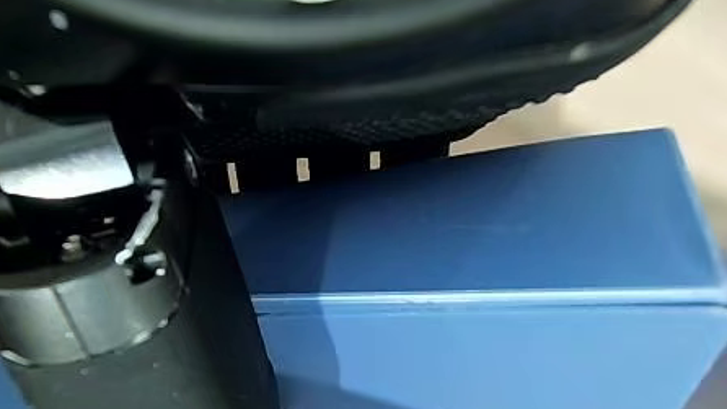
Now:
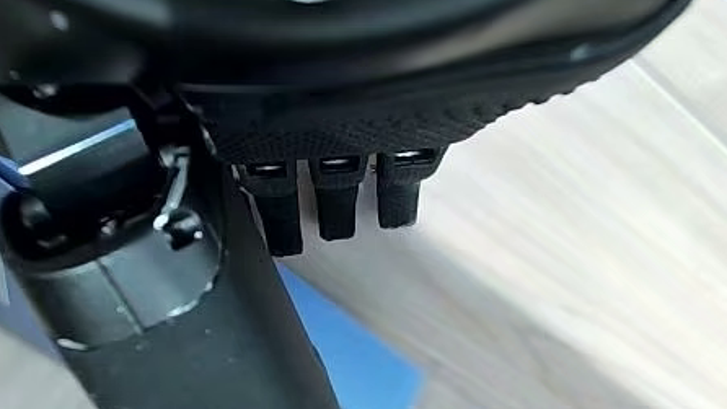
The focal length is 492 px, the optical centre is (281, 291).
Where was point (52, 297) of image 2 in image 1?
on the gripper
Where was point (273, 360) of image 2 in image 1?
on the gripper
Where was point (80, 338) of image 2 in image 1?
on the gripper
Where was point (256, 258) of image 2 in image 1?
on the gripper
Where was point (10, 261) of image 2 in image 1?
on the gripper
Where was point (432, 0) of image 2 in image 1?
on the gripper
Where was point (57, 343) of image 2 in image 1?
on the gripper
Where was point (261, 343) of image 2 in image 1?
on the gripper
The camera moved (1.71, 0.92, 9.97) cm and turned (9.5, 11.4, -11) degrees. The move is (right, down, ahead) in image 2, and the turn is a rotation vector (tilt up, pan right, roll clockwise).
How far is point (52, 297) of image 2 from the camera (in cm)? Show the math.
Match in image 1: it moves with the camera, so can't triangulate
Estimated depth ≈ 6.2 cm
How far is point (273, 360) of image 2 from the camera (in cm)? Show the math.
Match in image 1: it moves with the camera, so can't triangulate
Estimated depth ≈ 7.7 cm
